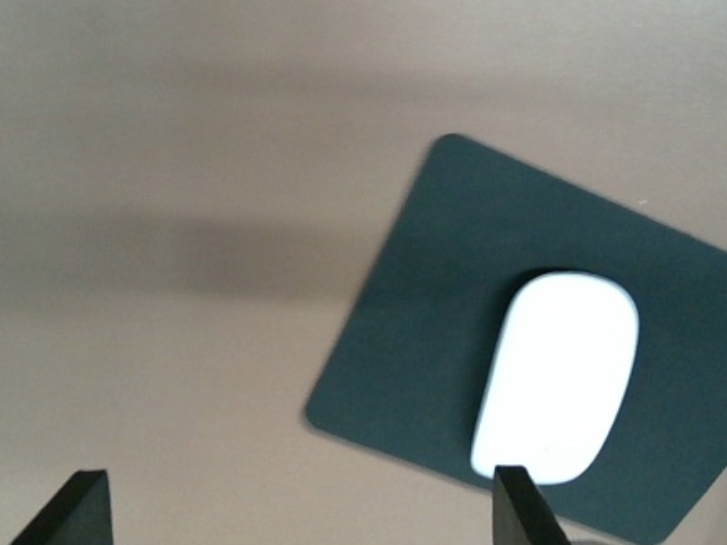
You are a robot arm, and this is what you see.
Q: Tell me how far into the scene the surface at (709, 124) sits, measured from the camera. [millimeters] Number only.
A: 262
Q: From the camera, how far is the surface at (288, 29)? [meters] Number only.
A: 0.247
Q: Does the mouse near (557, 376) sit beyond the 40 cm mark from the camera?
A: No
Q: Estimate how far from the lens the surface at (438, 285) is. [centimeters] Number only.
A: 29.3
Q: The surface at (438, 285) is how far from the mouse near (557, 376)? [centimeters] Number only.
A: 6.5
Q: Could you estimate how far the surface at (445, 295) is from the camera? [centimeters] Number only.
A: 29.5
